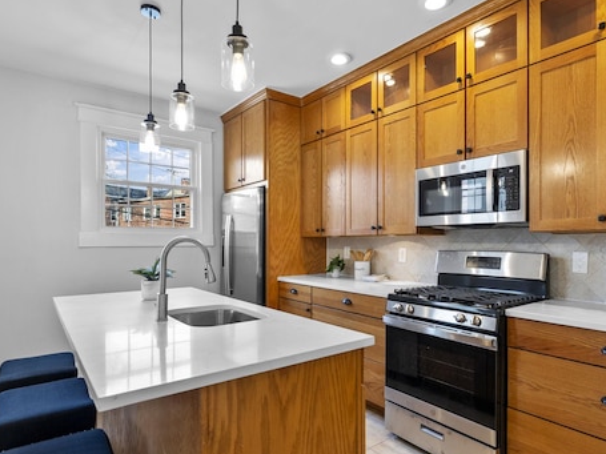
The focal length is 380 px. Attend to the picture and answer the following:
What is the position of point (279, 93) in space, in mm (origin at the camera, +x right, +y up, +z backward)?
(-222, 1232, -3655)

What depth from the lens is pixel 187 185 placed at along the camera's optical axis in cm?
411

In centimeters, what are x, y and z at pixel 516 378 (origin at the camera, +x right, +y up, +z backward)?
(105, -75, -183)

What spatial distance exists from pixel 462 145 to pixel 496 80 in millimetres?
398

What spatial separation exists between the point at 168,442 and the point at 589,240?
7.63 feet

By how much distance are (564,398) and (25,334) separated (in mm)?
3786

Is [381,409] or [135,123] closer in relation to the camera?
[381,409]

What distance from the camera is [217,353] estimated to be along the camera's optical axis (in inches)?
45.1

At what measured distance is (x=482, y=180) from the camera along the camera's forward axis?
2316 millimetres

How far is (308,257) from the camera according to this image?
3.77m

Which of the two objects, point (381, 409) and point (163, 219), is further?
point (163, 219)

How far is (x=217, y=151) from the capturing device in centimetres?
428

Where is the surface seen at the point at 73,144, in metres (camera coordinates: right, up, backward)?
(-2.02, 0.72, -3.45)

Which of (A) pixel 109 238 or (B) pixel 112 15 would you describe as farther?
(A) pixel 109 238

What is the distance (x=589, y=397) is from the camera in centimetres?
158

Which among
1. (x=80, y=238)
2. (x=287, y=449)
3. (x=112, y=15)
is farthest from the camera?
(x=80, y=238)

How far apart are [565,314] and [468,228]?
105 cm

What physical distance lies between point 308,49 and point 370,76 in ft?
1.82

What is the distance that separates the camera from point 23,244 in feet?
10.5

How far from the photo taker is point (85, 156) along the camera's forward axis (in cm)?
349

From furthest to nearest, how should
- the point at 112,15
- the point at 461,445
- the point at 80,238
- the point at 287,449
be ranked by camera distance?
the point at 80,238, the point at 112,15, the point at 461,445, the point at 287,449

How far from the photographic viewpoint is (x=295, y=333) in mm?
1399

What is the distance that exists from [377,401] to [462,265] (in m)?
1.10
